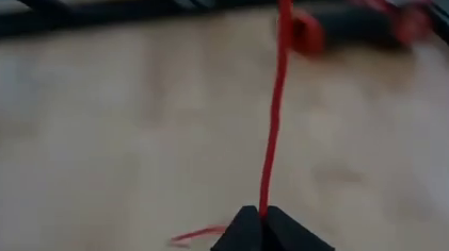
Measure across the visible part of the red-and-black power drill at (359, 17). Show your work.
Actual size: about 14.2 cm
Opposite edges: (294, 23), (426, 12)
Size in the image = sqrt((426 - 294)^2 + (23 - 12)^2) = 132 px
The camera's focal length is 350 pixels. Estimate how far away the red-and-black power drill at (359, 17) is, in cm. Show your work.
Depth = focal length * actual size / size in the image = 350 * 14.2 / 132 = 37.7 cm
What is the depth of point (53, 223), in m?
0.276
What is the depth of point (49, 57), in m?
0.469
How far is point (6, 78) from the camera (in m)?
0.442
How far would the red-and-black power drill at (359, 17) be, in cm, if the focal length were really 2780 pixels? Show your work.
Depth = focal length * actual size / size in the image = 2780 * 14.2 / 132 = 299.1 cm
